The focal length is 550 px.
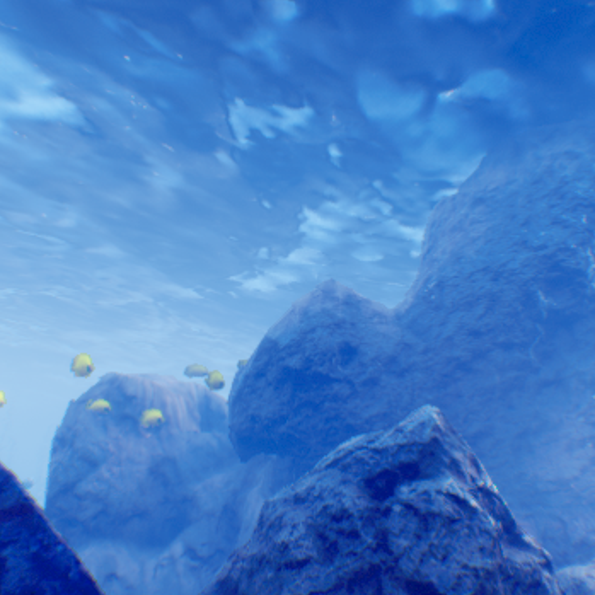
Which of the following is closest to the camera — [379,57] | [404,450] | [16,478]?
[16,478]

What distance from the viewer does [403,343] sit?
11574mm

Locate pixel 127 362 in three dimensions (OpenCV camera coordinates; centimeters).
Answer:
(-1480, 555, 4738)

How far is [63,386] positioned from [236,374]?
59037 mm

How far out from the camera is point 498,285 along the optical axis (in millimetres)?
11517

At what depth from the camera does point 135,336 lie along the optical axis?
37.9 metres

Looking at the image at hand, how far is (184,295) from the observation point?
1113 inches

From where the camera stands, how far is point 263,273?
24.5 metres

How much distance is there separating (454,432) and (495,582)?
181 centimetres

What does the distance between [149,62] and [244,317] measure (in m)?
20.7

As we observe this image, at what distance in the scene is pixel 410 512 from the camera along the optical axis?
5.59m

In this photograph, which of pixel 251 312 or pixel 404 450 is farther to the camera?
pixel 251 312

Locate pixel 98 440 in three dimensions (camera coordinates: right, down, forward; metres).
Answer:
(-4.37, 3.12, 12.02)

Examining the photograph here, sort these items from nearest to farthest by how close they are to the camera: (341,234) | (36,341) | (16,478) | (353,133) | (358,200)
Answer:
(16,478)
(353,133)
(358,200)
(341,234)
(36,341)

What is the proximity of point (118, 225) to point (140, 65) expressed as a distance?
9268mm

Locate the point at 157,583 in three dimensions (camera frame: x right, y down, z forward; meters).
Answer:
(-2.78, 5.66, 10.99)

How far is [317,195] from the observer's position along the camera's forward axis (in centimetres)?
1733

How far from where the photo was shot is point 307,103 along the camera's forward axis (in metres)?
13.0

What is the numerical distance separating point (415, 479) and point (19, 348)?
45.2 metres

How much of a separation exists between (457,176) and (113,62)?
9734 mm

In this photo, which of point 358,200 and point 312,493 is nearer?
point 312,493

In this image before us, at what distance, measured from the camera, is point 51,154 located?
15.9 meters

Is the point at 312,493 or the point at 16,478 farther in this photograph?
the point at 312,493
